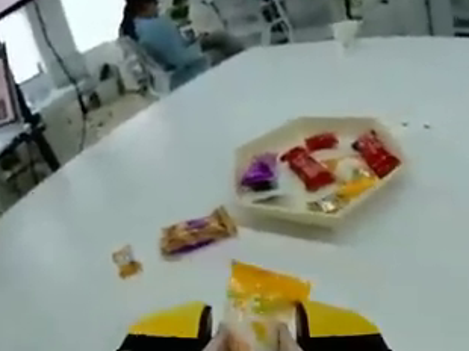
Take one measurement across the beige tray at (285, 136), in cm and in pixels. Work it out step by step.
Real span ≈ 18.8 cm
Opposite edges: (235, 170), (401, 174)
Span in the image = sqrt((401 - 235)^2 + (174 - 170)^2) = 166 px
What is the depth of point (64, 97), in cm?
175.9
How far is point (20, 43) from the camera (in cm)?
337.9
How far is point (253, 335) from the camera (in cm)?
11.1
